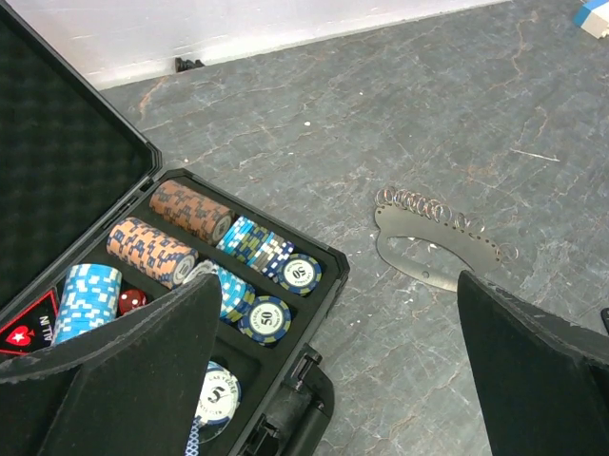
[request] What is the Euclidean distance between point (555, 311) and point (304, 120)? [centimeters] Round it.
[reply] 37
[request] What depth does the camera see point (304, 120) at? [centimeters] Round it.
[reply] 54
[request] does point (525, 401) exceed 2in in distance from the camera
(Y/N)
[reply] Y
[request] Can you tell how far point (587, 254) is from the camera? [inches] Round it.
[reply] 18
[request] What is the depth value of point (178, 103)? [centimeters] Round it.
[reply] 54
